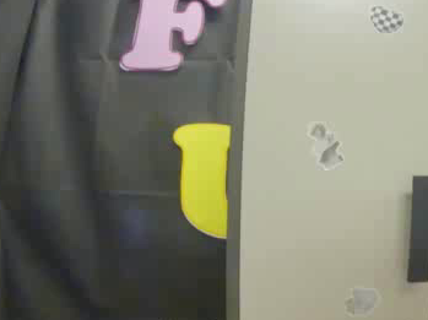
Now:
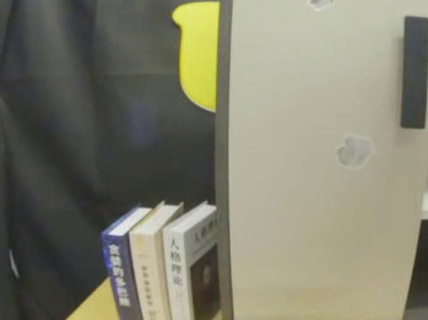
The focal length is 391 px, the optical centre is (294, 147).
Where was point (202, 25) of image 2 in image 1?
[205, 149]
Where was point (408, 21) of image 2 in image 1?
[417, 180]
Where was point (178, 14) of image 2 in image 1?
[180, 134]
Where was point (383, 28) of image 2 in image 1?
[391, 187]
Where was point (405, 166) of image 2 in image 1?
[408, 315]
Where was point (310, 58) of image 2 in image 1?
[320, 214]
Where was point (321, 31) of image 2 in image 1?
[331, 187]
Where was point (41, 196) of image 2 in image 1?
[41, 302]
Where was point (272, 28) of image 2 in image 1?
[283, 185]
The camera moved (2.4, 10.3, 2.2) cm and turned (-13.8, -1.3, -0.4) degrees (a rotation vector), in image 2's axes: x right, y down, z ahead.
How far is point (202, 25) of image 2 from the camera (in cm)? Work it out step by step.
Same point in image 1: (205, 149)
Lens distortion: too large to triangulate
Depth ~ 90.8 cm
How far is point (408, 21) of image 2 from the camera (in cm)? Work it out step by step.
Same point in image 1: (417, 180)
Lens distortion: too large to triangulate
Depth ~ 43.4 cm
